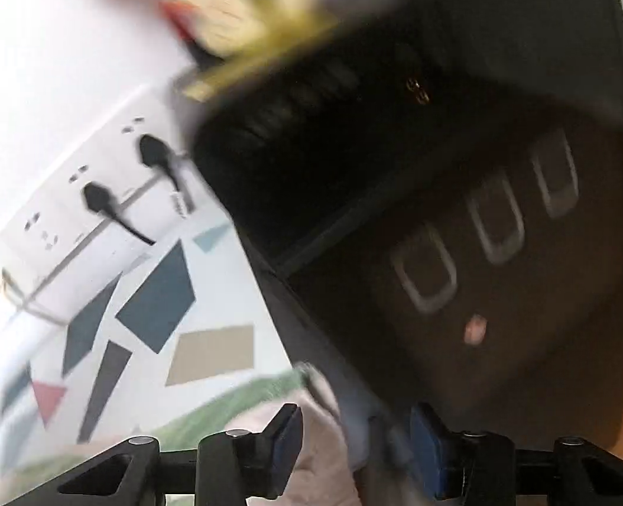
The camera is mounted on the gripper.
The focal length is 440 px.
- How far away does the spot near (465, 192) sit from the point where this was shot? Round it.
- approximately 28 cm
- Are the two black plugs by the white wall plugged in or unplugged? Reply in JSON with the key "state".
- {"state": "plugged in"}
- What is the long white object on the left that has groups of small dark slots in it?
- It is a strip of electrical sockets.
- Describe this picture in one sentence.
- A gripper is held over a dark open container beside a white surface with a colourful geometric pattern, with a socket strip and two black plugs near the wall.
- How far does pixel (244, 88) lie from the point of view of this shot? Round it.
- approximately 20 cm
- What distance is there between pixel (256, 81) and the spot near (240, 3)? Round it.
- approximately 8 cm
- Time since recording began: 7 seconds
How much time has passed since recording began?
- 7 seconds
